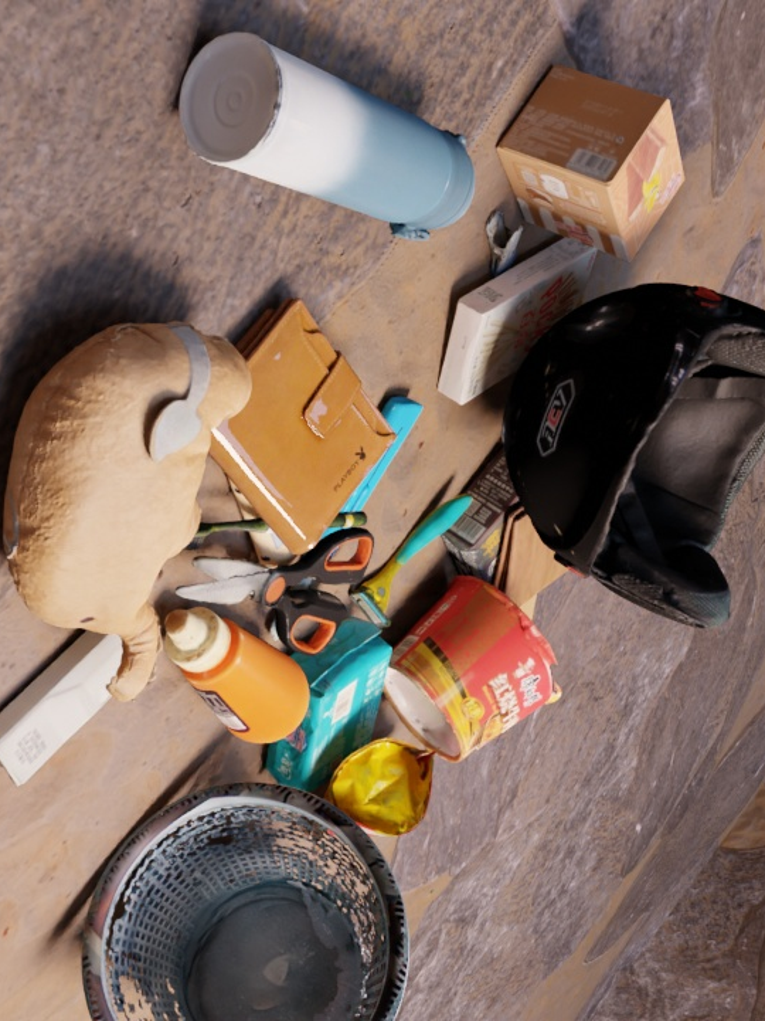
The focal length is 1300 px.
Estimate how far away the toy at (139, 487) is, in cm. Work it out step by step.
Edges: (232, 343), (110, 695)
Real size across the view ≈ 19.9 cm
Size in pixels = √((232 − 110)² + (695 − 343)²) = 373 px
Distance = focal length × real size ÷ size in pixels = 1300 × 19.9 ÷ 373 = 69.4 cm
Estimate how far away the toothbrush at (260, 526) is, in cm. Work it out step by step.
Edges: (194, 534), (365, 515)
Real size across the view ≈ 11.2 cm
Size in pixels = √((365 − 194)² + (534 − 515)²) = 172 px
Distance = focal length × real size ÷ size in pixels = 1300 × 11.2 ÷ 172 = 84.7 cm
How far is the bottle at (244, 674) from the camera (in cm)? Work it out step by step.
Edges: (163, 623), (307, 711)
Real size across the view ≈ 11.4 cm
Size in pixels = √((307 − 163)² + (711 − 623)²) = 169 px
Distance = focal length × real size ÷ size in pixels = 1300 × 11.4 ÷ 169 = 87.7 cm
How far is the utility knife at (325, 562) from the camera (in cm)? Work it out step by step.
Edges: (422, 406), (272, 635)
Real size across the view ≈ 19.9 cm
Size in pixels = √((422 − 272)² + (635 − 406)²) = 274 px
Distance = focal length × real size ÷ size in pixels = 1300 × 19.9 ÷ 274 = 94.4 cm
